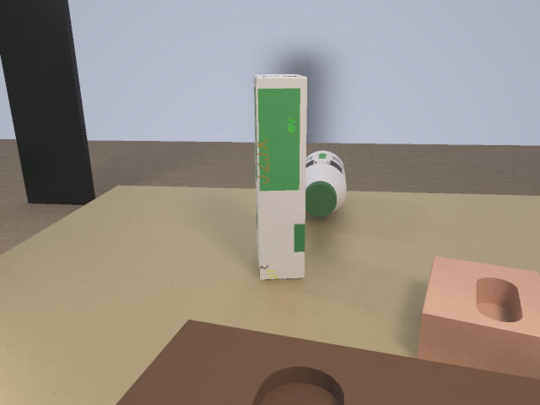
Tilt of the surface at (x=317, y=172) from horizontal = 30°
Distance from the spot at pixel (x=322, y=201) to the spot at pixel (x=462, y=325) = 19.8 cm
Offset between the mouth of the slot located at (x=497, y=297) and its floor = 1.6 cm
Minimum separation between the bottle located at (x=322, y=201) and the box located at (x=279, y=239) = 4.9 cm
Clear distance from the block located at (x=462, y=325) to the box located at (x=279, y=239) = 8.1 cm
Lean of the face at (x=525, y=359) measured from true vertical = 0°
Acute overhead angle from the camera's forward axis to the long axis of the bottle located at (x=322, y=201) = 8°
